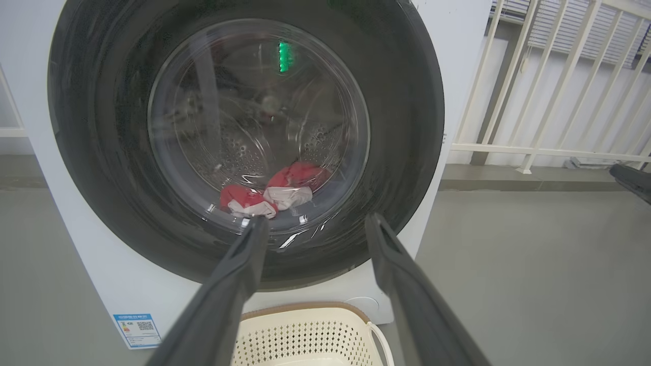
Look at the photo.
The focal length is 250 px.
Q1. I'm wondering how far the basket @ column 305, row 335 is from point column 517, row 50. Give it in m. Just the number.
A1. 1.700

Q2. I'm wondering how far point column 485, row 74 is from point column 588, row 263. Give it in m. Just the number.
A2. 1.084

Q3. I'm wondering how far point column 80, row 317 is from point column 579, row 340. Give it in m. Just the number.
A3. 1.309

